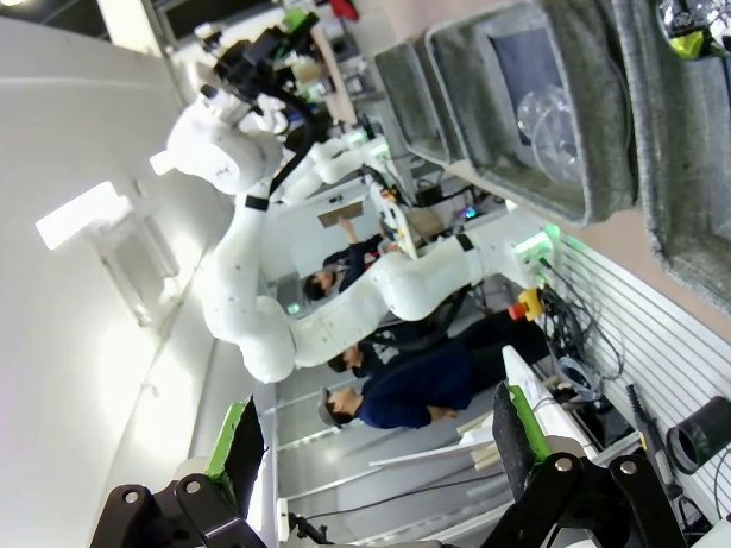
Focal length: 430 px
Would you say pixel (603, 295) is behind pixel (426, 55), depth-wise, from the camera's view? Reply YES or NO. -> YES
pixel (137, 445) further than 1 metre from cam
Reply YES or NO. -> YES
Work out whether pixel (125, 130) or pixel (52, 209) is the more distant one. -> Pixel (125, 130)
